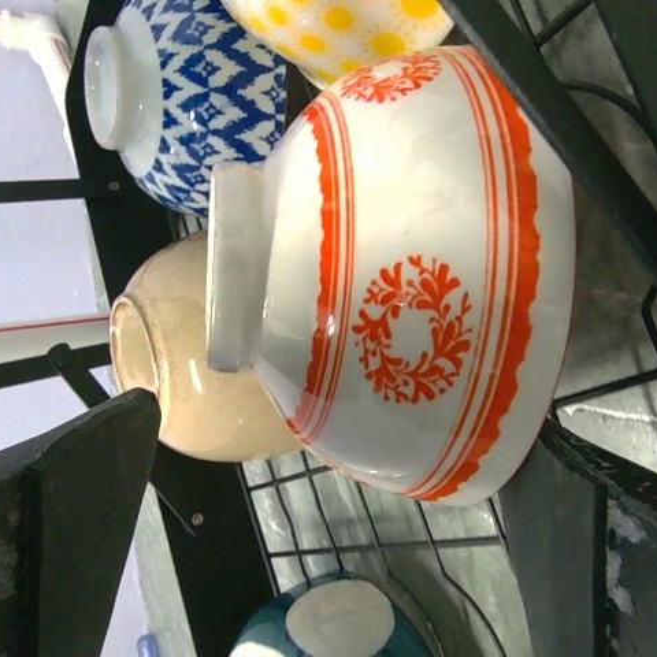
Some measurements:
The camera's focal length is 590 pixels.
### Given the gripper's current pointing direction, how far ahead of the fingertips is the blue-white bowl @ (182,75)?
14.1 centimeters.

### what sideways move puts the gripper in line with the orange-and-white bowl @ (392,240)?
Right: 1.4 centimeters.

### How much lateral travel brings the tool tip in line with the blue-white bowl @ (182,75)?
Left: 5.9 centimeters.

